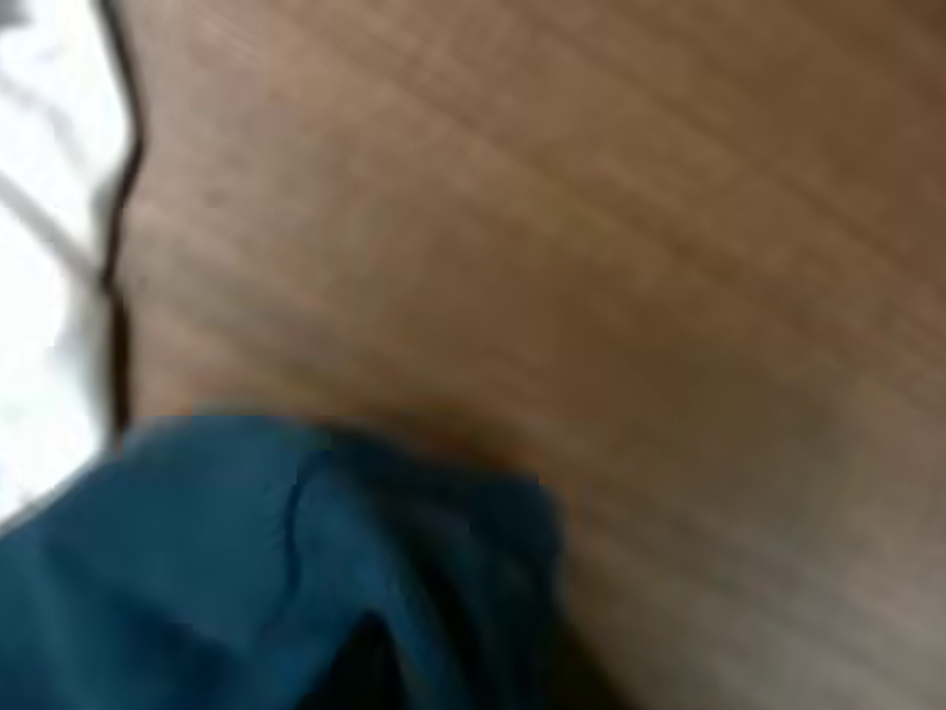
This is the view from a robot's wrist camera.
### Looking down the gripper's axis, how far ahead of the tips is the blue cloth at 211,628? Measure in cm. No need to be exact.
Around 4 cm to go.

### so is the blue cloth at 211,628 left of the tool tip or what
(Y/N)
Y

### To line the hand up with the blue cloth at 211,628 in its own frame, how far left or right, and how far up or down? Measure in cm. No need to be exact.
Go 5 cm to the left and 4 cm down.

